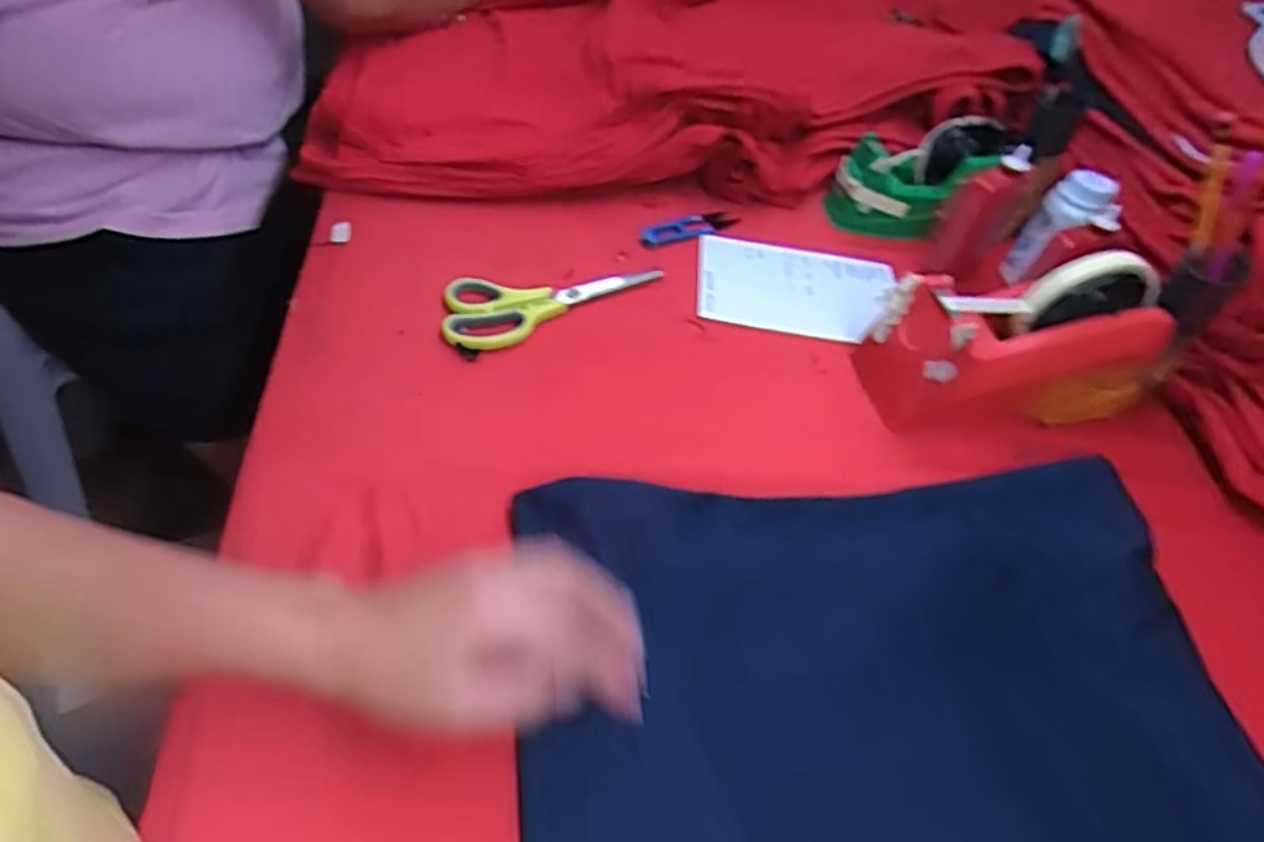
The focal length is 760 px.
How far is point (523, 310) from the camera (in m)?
0.590
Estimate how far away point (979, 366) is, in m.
0.489
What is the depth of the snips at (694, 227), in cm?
67.0
